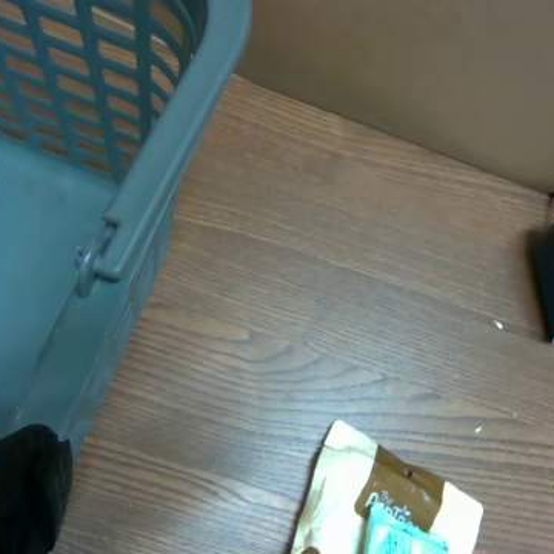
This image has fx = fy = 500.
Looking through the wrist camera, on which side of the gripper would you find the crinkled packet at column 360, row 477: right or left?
right
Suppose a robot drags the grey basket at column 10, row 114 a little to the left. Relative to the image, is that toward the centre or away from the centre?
away from the centre
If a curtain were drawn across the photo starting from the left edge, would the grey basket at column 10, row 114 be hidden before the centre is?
yes
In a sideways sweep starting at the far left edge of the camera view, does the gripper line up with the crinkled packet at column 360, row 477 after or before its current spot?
after
